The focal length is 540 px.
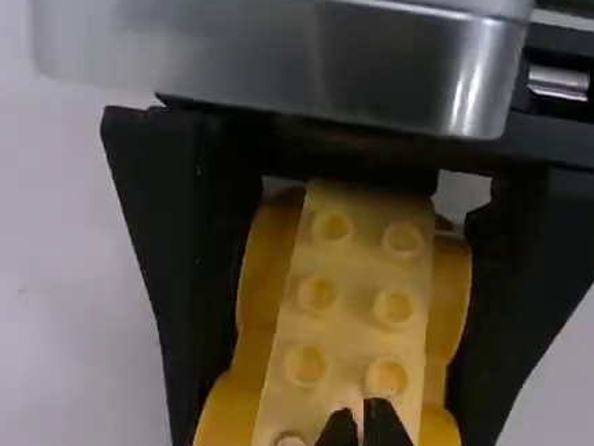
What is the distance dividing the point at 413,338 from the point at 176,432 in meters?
0.06

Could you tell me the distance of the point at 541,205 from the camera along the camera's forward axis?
9.1cm

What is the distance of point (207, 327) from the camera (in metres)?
0.11

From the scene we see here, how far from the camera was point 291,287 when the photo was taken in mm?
111

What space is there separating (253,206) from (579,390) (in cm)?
10.5

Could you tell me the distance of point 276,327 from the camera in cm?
10.9

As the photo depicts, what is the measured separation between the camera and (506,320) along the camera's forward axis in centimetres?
9.8

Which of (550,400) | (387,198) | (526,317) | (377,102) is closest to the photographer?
(377,102)

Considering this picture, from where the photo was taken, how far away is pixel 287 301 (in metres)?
0.11

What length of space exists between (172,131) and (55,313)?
8.1 centimetres

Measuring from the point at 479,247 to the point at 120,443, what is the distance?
3.96 inches

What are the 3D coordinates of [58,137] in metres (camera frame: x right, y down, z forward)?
(-0.076, -0.027, 0.182)

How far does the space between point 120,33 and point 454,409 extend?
0.09m

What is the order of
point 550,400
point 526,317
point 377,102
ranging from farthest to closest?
point 550,400, point 526,317, point 377,102

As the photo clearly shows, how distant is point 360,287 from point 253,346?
27mm

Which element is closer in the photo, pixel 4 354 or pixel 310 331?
pixel 310 331

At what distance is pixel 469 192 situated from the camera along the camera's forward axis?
174 mm

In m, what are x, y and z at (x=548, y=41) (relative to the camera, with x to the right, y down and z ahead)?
(0.047, -0.034, 0.097)

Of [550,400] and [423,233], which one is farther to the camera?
[550,400]

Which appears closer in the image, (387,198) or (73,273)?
(387,198)

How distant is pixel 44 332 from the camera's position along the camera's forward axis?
0.15 meters

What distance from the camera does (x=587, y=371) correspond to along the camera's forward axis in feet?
0.48

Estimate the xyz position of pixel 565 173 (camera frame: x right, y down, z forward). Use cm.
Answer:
(4.7, -0.9, 9.0)
